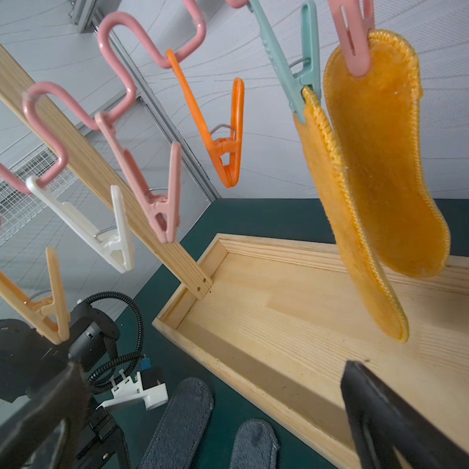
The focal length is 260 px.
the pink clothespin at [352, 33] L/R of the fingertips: Right.
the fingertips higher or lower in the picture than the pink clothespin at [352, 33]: Lower.
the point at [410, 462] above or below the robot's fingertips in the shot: Below.
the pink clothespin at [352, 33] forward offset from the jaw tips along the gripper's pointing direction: 119 mm.
